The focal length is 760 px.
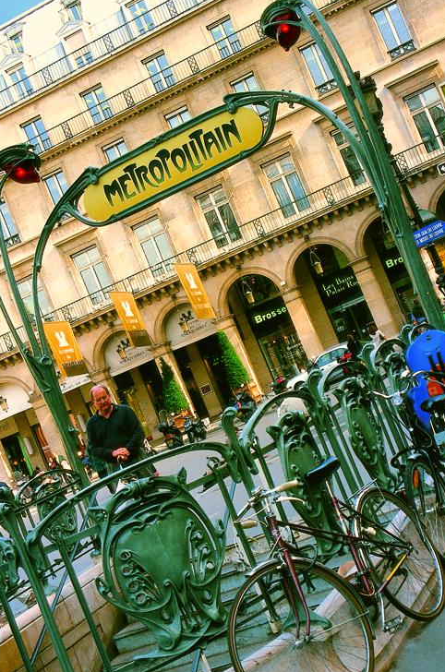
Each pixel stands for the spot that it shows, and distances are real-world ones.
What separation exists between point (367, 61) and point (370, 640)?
3091 cm

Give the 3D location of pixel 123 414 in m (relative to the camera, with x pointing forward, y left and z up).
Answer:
(7.88, 1.02, -0.81)

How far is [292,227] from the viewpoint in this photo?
105 ft

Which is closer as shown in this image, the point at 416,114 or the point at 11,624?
the point at 11,624

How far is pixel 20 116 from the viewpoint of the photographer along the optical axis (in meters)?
36.7

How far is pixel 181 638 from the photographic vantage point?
4.02 meters

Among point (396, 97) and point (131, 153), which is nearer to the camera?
point (131, 153)

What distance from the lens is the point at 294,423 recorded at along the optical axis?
498cm

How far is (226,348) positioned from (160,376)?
529 centimetres

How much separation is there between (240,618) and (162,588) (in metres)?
0.58

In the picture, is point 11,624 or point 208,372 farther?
point 208,372

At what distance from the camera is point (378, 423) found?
6.21 meters

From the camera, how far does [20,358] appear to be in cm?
3663

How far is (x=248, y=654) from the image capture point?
3.78 m

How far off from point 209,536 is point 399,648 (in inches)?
47.3

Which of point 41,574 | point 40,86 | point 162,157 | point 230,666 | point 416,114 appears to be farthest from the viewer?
point 40,86

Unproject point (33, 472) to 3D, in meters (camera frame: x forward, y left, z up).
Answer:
(37.13, 9.17, -6.61)

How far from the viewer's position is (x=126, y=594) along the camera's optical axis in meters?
3.94

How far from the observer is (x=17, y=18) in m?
39.3

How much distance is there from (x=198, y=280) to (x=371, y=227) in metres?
8.27

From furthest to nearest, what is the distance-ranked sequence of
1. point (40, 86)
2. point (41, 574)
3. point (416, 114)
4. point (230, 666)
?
point (40, 86)
point (416, 114)
point (230, 666)
point (41, 574)

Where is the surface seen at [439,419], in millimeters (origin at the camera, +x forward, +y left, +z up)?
(5346, -1531, -588)

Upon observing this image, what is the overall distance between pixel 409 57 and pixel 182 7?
34.6 feet
